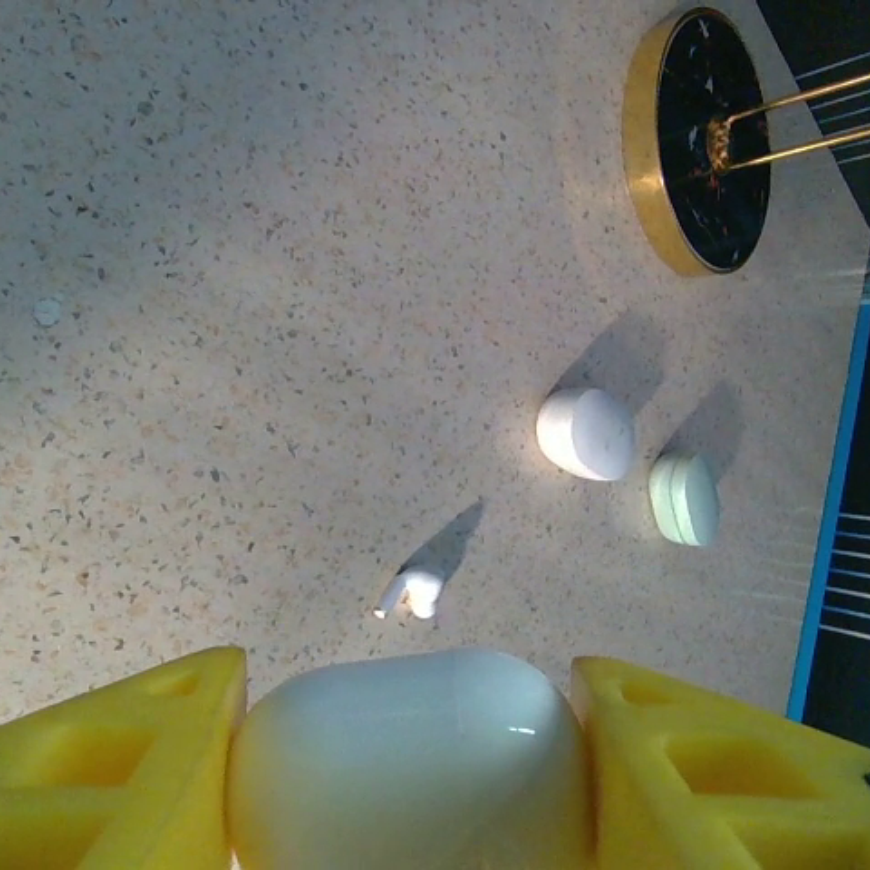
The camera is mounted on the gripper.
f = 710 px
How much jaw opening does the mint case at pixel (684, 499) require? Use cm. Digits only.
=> 4.2
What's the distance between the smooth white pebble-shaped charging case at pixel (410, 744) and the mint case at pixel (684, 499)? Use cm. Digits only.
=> 37.4
